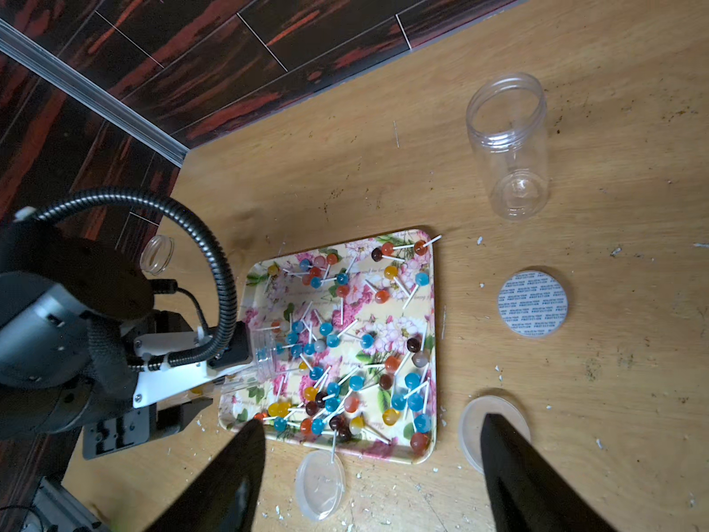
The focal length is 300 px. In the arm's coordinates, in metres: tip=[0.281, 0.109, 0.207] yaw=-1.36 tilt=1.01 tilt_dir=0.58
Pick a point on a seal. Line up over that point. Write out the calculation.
Seal: at (533, 303)
Going straight down, the gripper lands at: (484, 424)
Offset right in the image ≈ 0.055 m
Offset up in the image ≈ 0.088 m
Image right, in the arm's axes = (cos(yaw), sin(yaw)) = (cos(-1.36), sin(-1.36)) = (0.209, -0.978)
Image up, in the arm's axes = (-sin(yaw), cos(yaw)) = (0.978, 0.209)
Move = offset right · image right + offset up · image up = 0.055 · (0.209, -0.978) + 0.088 · (0.978, 0.209) = (0.098, -0.035) m
Target = tip + move = (0.281, 0.109) + (0.098, -0.035) = (0.379, 0.074) m
Distance to move = √(0.098² + (-0.035)²) = 0.104 m
Already lined up (within 0.02 m)? 0.104 ≥ 0.02, so no
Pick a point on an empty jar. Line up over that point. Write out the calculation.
Empty jar: at (509, 156)
Going straight down, the gripper lands at: (484, 424)
Offset right in the image ≈ 0.060 m
Offset up in the image ≈ 0.164 m
Image right, in the arm's axes = (cos(yaw), sin(yaw)) = (cos(-1.36), sin(-1.36)) = (0.209, -0.978)
Image up, in the arm's axes = (-sin(yaw), cos(yaw)) = (0.978, 0.209)
Move = offset right · image right + offset up · image up = 0.060 · (0.209, -0.978) + 0.164 · (0.978, 0.209) = (0.173, -0.024) m
Target = tip + move = (0.281, 0.109) + (0.173, -0.024) = (0.454, 0.085) m
Distance to move = √(0.173² + (-0.024)²) = 0.175 m
Already lined up (within 0.02 m)? 0.175 ≥ 0.02, so no
